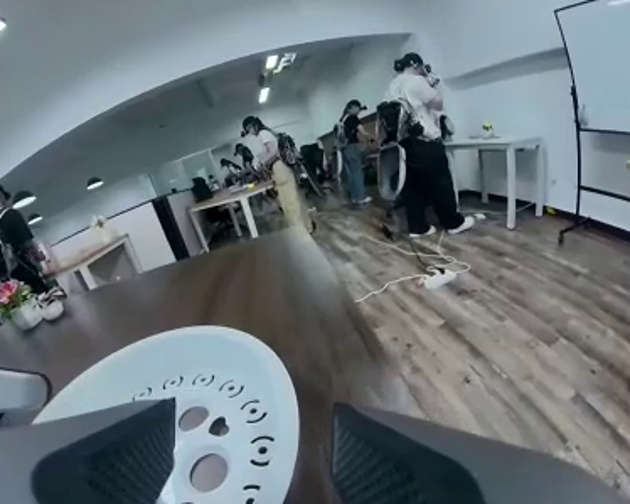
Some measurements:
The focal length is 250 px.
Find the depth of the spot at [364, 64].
3.84 meters, roughly.
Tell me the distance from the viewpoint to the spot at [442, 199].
Close to 2.18 meters.
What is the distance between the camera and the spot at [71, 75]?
Depth: 1.72 meters.
